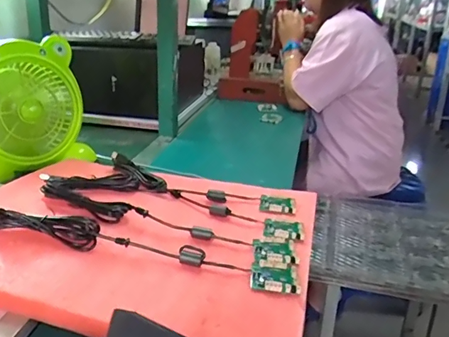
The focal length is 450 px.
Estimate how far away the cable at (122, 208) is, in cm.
66.7
